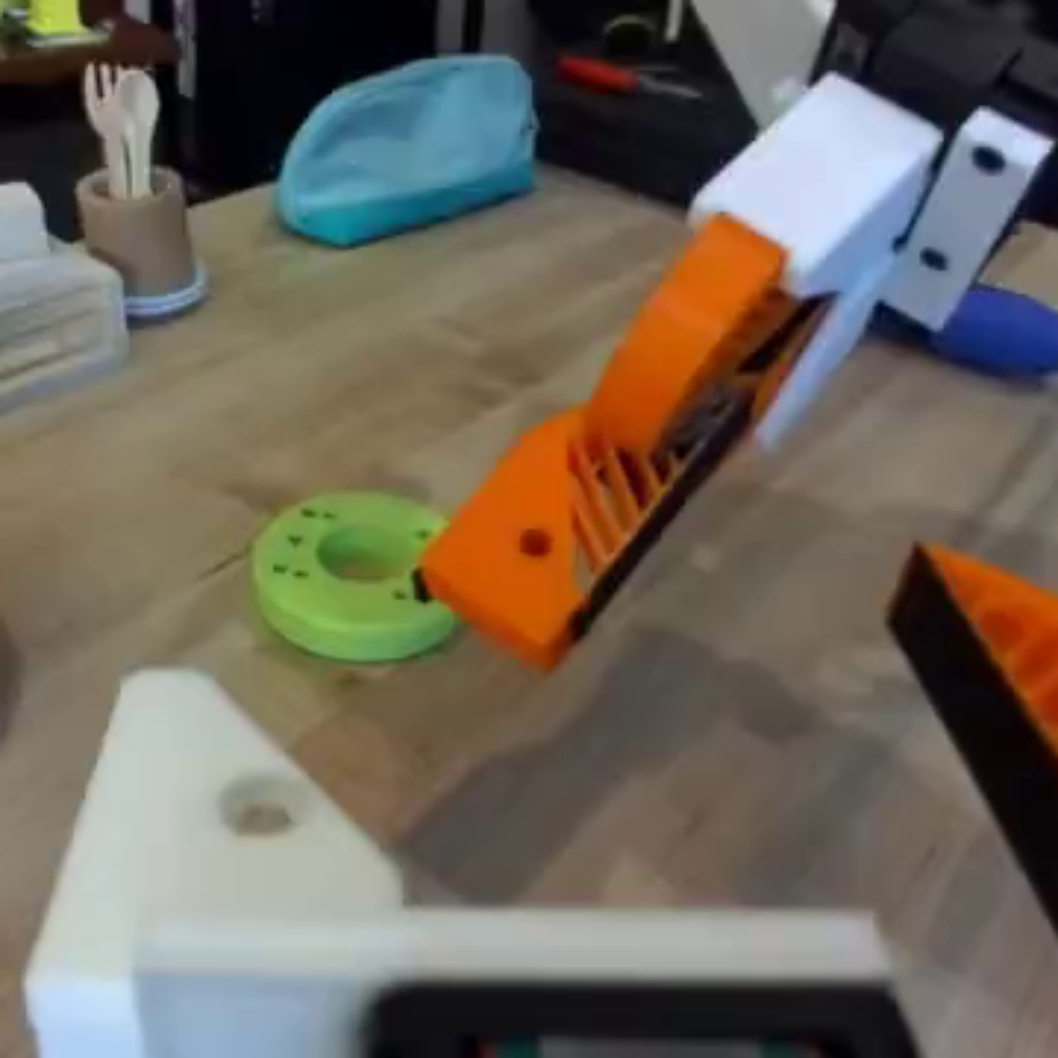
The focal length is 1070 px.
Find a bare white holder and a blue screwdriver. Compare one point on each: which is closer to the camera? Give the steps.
Bare white holder: pixel (233, 853), depth ≈ 11.3 cm
Blue screwdriver: pixel (991, 333), depth ≈ 61.4 cm
Comparison: 11.3 < 61.4
Closer: bare white holder
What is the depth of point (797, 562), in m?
0.476
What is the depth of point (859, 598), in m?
0.458
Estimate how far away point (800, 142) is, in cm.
24.6
